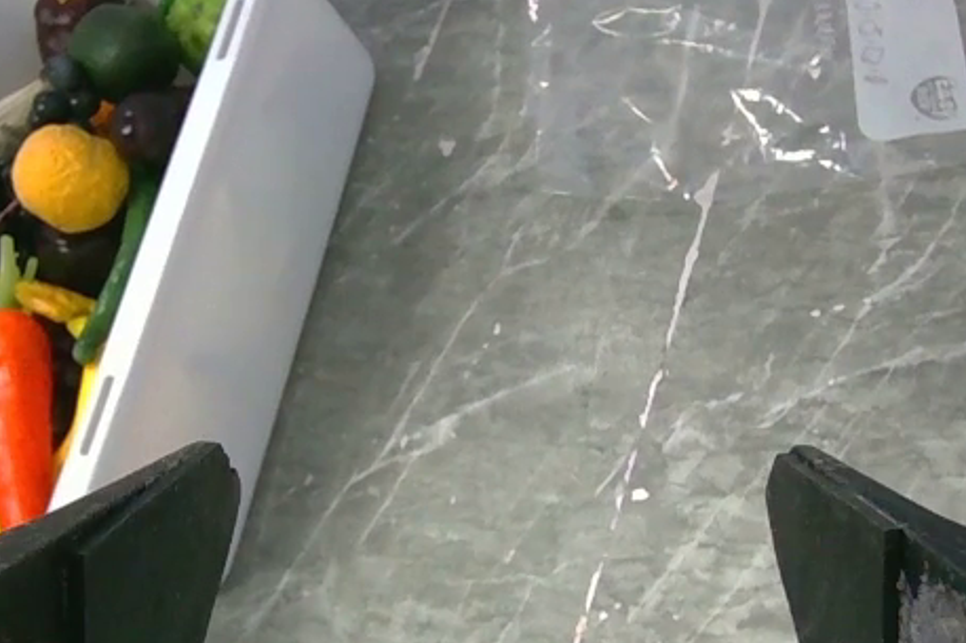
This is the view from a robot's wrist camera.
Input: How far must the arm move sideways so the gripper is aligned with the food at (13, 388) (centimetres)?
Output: 26.1 centimeters left
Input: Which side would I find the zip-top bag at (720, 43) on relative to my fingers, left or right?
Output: Right
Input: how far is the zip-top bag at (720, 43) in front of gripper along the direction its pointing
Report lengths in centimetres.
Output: ~38.3 centimeters
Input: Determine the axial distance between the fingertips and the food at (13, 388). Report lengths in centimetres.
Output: ~20.3 centimeters
